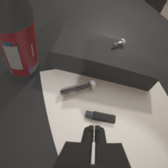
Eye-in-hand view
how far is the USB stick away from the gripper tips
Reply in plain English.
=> Around 5.8 centimeters, I'd say.
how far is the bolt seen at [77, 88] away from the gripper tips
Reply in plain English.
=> Around 9.4 centimeters, I'd say.
